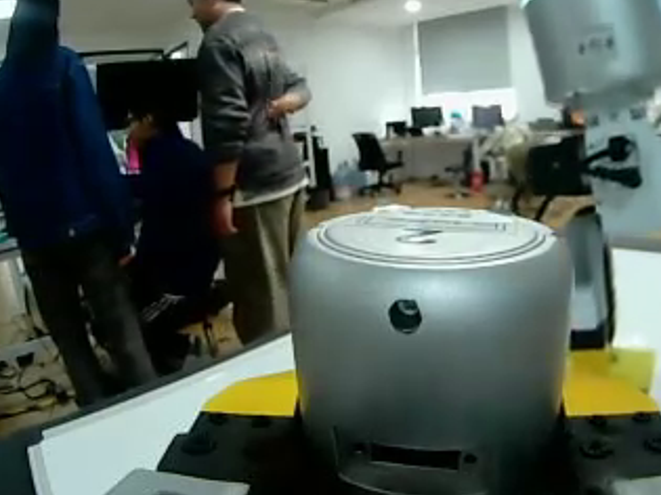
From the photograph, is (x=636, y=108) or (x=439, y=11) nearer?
(x=636, y=108)

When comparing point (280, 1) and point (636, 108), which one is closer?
point (636, 108)

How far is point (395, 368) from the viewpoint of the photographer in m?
0.067

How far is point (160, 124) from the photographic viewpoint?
1.602 meters

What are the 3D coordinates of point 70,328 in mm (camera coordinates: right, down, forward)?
(-861, 285, 1258)

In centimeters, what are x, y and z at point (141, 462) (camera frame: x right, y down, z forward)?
(-18.1, 19.6, 34.7)

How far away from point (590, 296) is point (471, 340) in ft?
0.783

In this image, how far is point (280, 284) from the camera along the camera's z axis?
155.7 centimetres

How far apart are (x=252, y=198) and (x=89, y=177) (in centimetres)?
54.1

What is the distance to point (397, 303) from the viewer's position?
0.216 ft

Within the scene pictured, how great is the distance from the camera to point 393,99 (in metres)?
5.864

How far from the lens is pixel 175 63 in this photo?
2.193 m

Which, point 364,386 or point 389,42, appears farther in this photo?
point 389,42

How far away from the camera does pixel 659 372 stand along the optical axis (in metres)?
0.345

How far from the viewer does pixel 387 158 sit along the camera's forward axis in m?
5.918

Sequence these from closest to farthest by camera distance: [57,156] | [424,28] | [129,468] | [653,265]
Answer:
1. [129,468]
2. [653,265]
3. [57,156]
4. [424,28]

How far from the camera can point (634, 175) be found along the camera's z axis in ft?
0.683

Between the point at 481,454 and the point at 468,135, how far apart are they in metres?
5.597

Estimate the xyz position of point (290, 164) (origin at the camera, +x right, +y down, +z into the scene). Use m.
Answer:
(-0.138, -0.273, 1.481)

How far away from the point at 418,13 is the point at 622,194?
19.635ft

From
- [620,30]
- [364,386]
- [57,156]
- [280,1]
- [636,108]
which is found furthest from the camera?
[280,1]

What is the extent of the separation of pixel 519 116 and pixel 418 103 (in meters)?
1.453

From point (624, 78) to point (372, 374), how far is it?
23.9cm
